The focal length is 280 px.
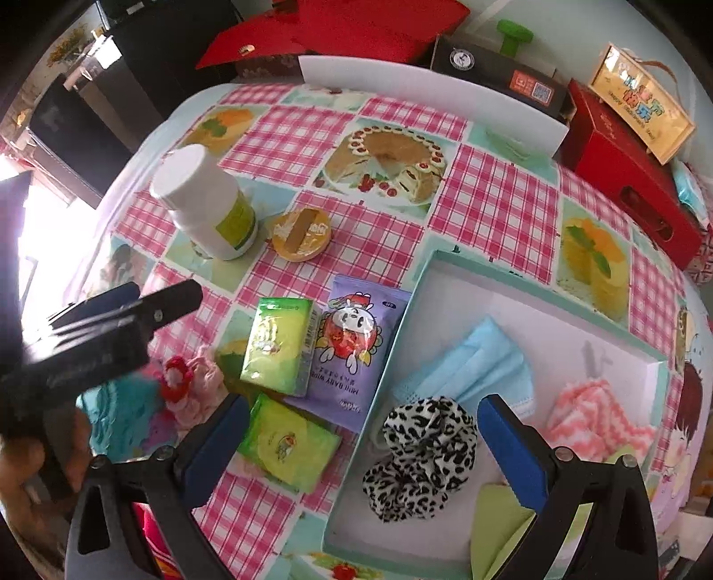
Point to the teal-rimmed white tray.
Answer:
(352, 473)

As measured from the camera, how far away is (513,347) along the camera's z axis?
0.167 metres

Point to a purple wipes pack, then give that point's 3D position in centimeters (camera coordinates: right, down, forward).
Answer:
[357, 348], at (-0.3, 2.2, 17.6)

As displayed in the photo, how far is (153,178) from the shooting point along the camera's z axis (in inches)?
5.32

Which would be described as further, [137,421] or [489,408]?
[137,421]

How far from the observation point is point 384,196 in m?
0.228

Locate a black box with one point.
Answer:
(499,72)

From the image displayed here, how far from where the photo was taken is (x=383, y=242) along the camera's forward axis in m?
0.219

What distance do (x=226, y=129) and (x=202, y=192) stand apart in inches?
8.58

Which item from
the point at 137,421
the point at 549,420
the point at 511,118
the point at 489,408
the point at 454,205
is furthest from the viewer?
the point at 511,118

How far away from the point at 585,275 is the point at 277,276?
0.944 ft

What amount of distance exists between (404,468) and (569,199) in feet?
1.009

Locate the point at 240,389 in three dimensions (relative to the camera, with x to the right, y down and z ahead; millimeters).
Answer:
(-95, 59, 195)

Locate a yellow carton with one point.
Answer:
[642, 107]

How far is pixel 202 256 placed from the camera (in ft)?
0.751

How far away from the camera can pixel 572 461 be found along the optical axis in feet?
0.185

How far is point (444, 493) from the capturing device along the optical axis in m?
0.139

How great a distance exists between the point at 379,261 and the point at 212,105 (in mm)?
392

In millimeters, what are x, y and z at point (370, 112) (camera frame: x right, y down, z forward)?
(10, -235, 255)

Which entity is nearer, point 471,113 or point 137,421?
point 137,421

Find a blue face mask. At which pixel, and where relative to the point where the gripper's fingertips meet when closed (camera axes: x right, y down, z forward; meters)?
(473,370), offset (0.071, 0.000, 0.035)

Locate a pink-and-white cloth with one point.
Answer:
(597, 415)

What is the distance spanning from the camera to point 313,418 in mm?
185
